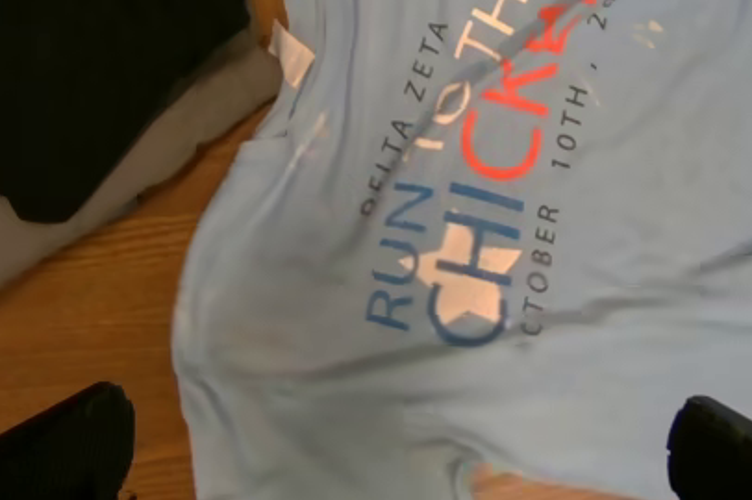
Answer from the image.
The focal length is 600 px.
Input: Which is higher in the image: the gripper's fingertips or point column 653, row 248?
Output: point column 653, row 248
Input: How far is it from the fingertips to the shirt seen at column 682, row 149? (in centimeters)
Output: 39.9
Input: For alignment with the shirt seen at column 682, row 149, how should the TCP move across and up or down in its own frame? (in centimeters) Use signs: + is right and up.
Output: 19.9, -8.2
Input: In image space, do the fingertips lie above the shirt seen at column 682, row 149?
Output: no
